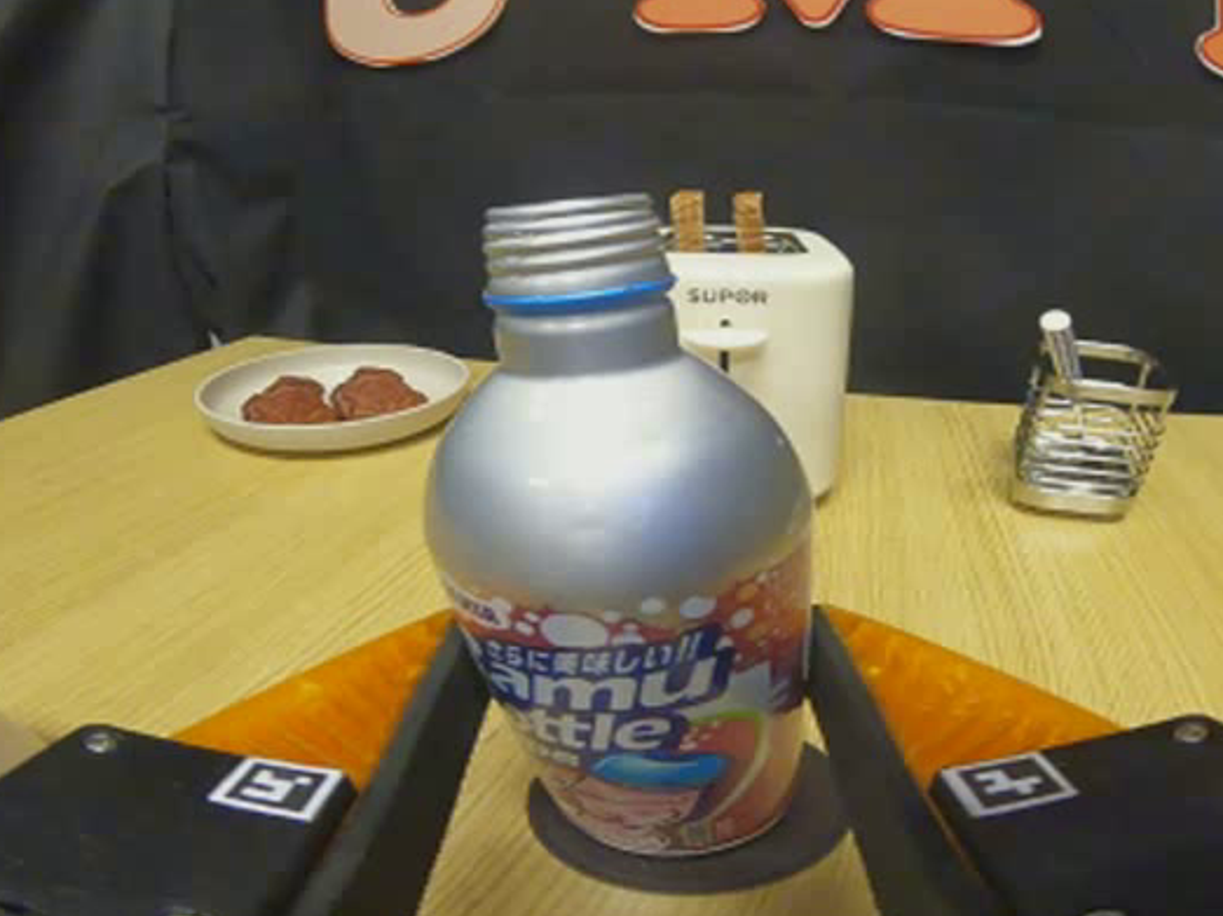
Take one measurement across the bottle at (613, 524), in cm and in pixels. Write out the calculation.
Real size ≈ 5.7 cm
Endpoints: (427, 524), (809, 524)
Size in the image = 809 - 427 = 382 px
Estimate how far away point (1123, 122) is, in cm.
54.6
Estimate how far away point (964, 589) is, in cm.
32.6
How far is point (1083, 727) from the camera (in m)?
0.082
